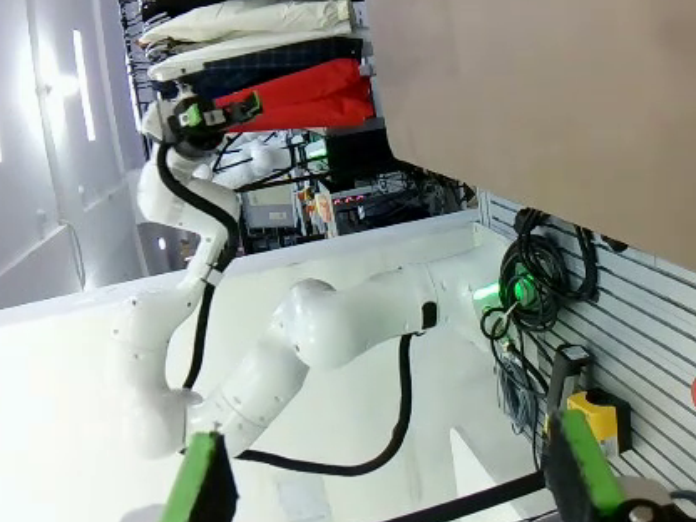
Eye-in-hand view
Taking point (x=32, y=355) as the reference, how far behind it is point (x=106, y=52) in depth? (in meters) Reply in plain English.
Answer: Looks like 4.22 metres.
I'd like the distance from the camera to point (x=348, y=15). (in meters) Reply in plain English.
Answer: Point (x=348, y=15) sits about 1.92 metres away.
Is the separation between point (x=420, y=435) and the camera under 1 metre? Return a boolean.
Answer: false
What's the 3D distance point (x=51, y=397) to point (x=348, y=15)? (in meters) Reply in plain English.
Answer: They're about 1.66 metres apart.
